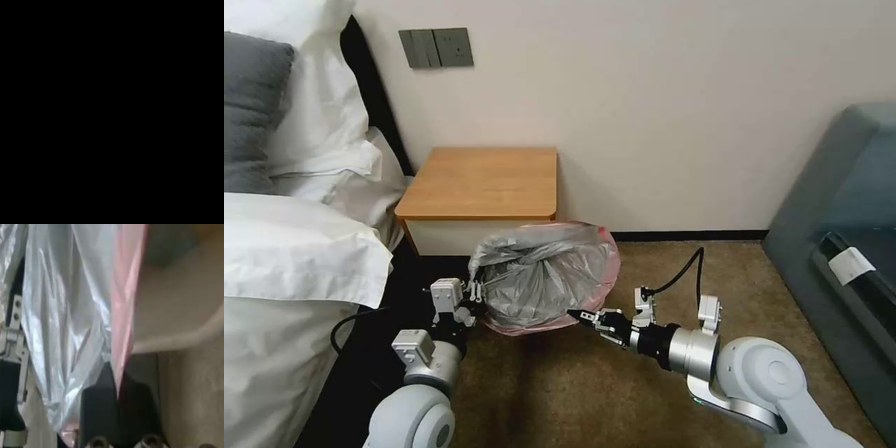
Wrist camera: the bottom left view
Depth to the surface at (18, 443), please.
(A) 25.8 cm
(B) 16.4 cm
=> (A) 25.8 cm
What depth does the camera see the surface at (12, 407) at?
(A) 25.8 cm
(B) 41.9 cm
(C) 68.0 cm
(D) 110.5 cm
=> (A) 25.8 cm
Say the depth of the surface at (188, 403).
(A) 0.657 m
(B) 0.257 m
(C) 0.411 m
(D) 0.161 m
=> (A) 0.657 m
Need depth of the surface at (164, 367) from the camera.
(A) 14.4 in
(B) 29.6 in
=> (B) 29.6 in
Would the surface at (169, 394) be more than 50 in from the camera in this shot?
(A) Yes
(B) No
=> (B) No
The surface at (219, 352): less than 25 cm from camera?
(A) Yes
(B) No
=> (B) No
